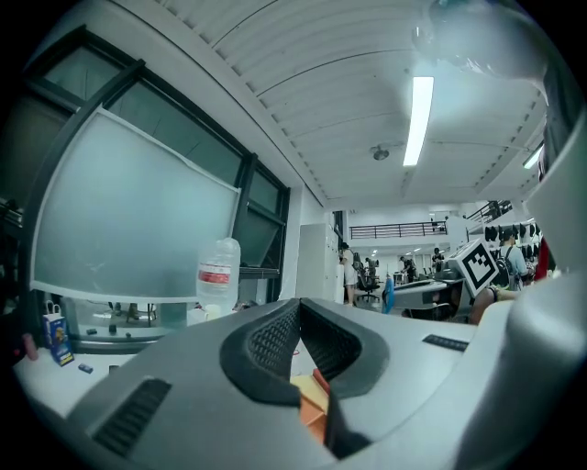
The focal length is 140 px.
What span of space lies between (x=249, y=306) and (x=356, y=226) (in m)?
4.91

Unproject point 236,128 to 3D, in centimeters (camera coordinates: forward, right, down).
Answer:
(126.5, -64.9, -116.7)

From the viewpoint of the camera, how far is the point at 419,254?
469.7 cm

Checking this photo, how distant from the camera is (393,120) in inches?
45.96

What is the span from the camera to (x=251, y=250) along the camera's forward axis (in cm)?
190.8

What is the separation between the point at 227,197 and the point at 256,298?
1.63 metres

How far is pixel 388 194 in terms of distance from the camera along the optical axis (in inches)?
106.11

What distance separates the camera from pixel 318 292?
174.3 cm

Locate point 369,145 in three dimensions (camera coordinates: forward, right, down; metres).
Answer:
(1.629, 1.049, -1.229)

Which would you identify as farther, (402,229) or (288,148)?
(402,229)

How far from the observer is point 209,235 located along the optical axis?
122.2 cm

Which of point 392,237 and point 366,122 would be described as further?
point 392,237

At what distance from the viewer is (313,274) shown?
1.85 m

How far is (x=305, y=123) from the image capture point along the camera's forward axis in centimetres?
145.6

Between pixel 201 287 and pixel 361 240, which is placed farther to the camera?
pixel 361 240

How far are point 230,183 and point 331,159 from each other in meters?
1.55

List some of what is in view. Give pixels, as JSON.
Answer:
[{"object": "box", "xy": [312, 405]}]

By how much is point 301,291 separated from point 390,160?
2.43 metres
